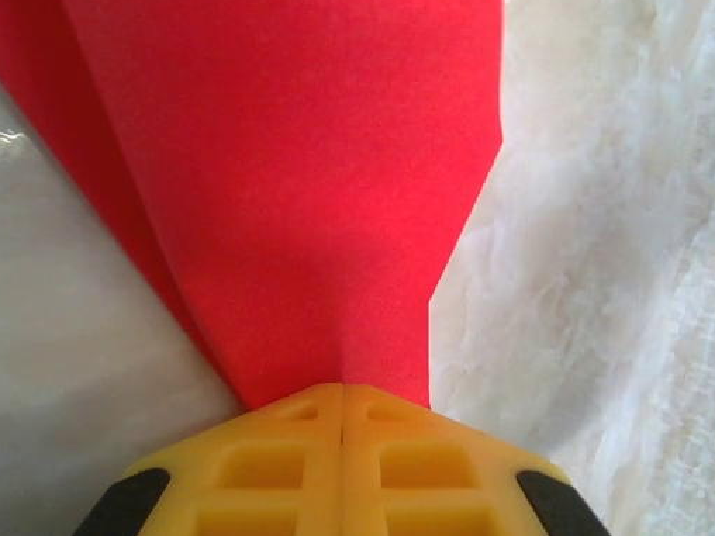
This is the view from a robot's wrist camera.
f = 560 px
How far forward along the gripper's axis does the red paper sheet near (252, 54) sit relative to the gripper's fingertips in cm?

0.6 cm

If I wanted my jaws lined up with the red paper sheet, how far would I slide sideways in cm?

1.2 cm to the left

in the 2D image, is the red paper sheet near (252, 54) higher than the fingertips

yes

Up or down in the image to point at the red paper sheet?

up

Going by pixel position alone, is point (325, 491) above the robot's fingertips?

no

